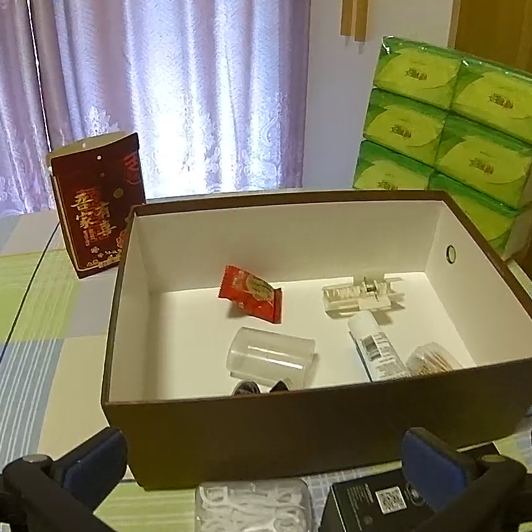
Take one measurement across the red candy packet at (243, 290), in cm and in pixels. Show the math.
Actual span ≈ 7.2 cm
Endpoints: (222, 279), (281, 310)
Span in the image = √((281 − 222)² + (310 − 279)²) = 67 px
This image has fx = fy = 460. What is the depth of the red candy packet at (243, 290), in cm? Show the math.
Depth = focal length × actual span / span in the image = 460 × 7.2 / 67 = 49.4 cm
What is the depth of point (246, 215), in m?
0.462
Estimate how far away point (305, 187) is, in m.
1.518
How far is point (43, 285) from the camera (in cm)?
52.8
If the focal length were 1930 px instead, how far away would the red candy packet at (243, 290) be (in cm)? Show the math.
Depth = focal length × actual span / span in the image = 1930 × 7.2 / 67 = 207.4 cm
